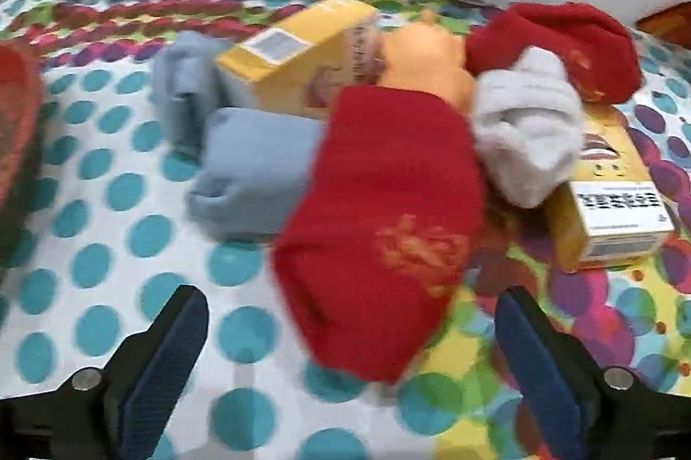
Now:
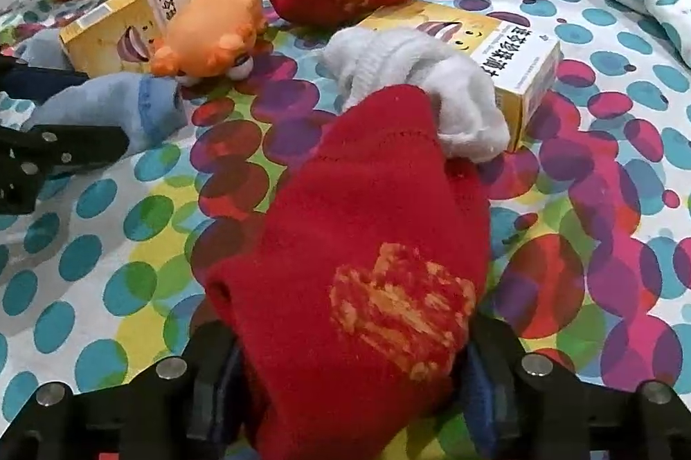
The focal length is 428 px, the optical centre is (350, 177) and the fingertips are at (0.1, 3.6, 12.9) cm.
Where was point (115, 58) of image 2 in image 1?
[297, 102]
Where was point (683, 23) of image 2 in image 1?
out of view
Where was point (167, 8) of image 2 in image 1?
[356, 48]
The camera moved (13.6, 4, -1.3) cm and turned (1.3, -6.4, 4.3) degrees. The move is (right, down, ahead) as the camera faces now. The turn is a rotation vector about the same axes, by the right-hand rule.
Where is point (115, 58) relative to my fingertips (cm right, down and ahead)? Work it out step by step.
In image 1: (297, 102)
Lens distortion: too large to triangulate
Depth ≈ 22.5 cm
Right of the camera ≈ -14.2 cm
Down from the camera ≈ -7.2 cm
From the fingertips = (right, down, depth) - fingertips = (-14.2, -7.2, 22.5) - (0.1, 3.6, 12.9) = (-14.3, -10.8, 9.6) cm
Between the fingers? no
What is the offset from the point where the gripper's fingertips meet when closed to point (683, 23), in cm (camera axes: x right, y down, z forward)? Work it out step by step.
In image 1: out of view, so can't triangulate
Depth ≈ 17.7 cm
Right of the camera ≈ 19.0 cm
Down from the camera ≈ -8.8 cm
From the fingertips = (right, down, depth) - fingertips = (19.0, -8.8, 17.7) - (0.1, 3.6, 12.9) = (18.9, -12.4, 4.8) cm
Between the fingers? no
